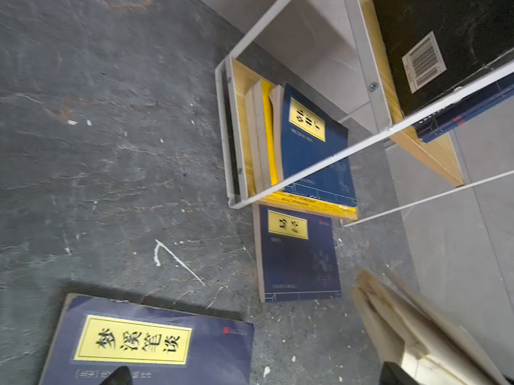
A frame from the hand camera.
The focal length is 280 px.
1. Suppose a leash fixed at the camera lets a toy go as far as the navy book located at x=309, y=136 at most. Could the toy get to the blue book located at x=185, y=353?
Yes
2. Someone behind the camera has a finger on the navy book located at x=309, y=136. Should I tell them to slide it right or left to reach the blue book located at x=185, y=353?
Left
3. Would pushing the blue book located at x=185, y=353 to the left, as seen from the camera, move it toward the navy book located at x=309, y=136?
No
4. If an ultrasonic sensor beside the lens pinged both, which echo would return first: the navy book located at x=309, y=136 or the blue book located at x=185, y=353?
The blue book
